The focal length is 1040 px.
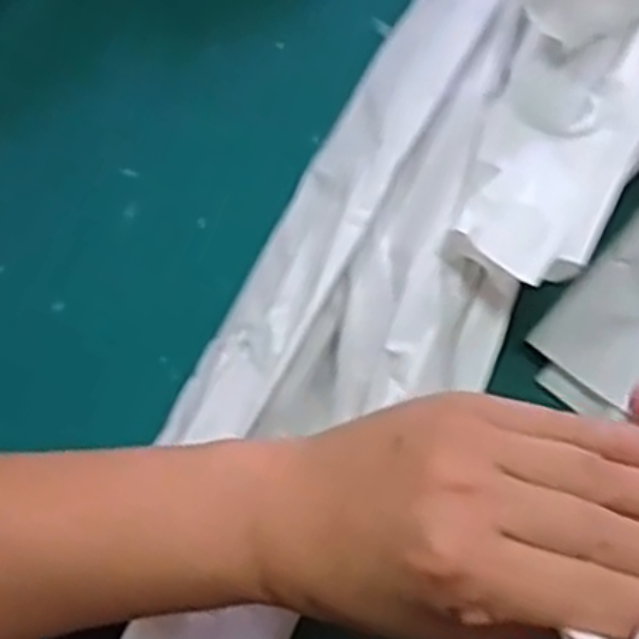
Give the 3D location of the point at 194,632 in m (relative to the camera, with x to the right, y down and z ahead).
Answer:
(-0.047, 0.119, 0.404)

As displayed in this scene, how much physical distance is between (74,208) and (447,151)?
0.174 meters

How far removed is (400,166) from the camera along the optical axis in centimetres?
40.7

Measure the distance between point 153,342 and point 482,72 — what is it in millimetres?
177

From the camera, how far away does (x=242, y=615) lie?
0.400m

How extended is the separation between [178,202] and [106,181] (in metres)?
0.036

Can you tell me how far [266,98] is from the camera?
1.565 ft

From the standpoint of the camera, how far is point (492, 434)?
300 millimetres

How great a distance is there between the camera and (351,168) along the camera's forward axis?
415 millimetres

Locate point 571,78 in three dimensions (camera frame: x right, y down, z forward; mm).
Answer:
(98, -94, 398)

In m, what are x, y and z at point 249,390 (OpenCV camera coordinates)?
(-0.026, 0.027, 0.400)

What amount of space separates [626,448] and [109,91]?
0.969ft

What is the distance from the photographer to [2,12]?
0.501 meters

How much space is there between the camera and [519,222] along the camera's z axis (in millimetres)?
371

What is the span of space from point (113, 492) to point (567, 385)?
19.5 cm

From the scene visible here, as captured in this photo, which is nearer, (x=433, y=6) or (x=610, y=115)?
(x=610, y=115)

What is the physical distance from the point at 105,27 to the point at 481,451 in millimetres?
310

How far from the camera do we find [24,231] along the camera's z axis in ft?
1.540

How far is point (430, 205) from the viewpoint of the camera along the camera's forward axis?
0.396 metres
